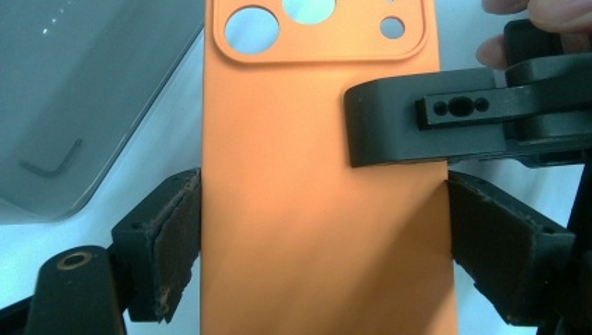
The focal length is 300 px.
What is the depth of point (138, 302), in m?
0.06
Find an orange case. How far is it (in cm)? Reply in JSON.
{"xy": [327, 260], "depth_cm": 8.1}
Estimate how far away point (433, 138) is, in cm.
8.0
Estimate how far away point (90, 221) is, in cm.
14.2
